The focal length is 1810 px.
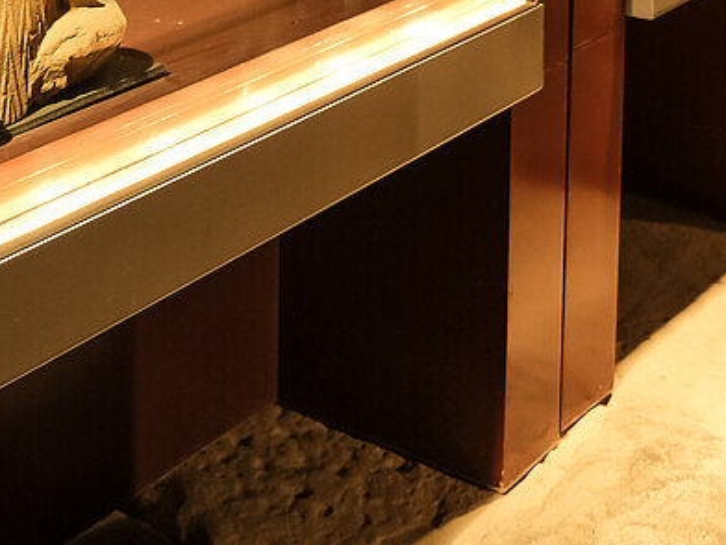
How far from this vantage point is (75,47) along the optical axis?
2.21 m

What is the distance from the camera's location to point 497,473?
3726mm

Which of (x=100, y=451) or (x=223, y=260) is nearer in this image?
(x=223, y=260)

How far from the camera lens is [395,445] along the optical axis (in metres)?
3.89

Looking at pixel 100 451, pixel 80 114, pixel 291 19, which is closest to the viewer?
pixel 80 114

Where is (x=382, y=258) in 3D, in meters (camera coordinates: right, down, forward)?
(0.04, -0.03, 3.79)

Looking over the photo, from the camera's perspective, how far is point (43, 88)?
218cm

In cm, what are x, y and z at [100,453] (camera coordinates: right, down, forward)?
(-51, 35, 351)

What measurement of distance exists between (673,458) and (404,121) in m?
1.34

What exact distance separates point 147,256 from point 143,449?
1440 mm

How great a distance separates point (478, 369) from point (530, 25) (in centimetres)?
79

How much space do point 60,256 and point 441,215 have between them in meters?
1.62

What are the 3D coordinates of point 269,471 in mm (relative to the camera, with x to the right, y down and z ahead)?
(-194, 409, 3749)

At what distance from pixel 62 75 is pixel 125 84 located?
111 millimetres

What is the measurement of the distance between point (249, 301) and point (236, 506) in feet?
1.64

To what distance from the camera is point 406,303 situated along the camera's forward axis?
12.4ft

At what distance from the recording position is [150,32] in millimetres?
2368

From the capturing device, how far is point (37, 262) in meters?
2.07

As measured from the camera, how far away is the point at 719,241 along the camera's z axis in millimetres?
5087

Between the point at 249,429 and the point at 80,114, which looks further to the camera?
the point at 249,429

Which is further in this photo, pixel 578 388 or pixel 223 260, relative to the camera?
pixel 578 388

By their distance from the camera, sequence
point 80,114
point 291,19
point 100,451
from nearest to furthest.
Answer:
point 80,114
point 291,19
point 100,451

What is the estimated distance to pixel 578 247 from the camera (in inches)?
152
